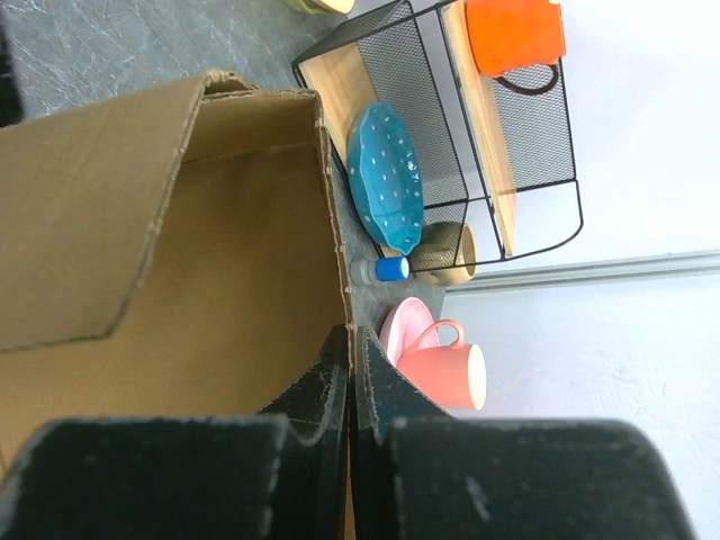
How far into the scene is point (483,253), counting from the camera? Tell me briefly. Around 83.2 cm.
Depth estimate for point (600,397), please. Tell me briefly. Roughly 61.2 cm.
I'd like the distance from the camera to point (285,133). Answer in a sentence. It's about 15.1 cm away.
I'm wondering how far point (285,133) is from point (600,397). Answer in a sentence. It's about 62.9 cm.
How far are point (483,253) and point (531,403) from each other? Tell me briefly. 29.5 cm or so.
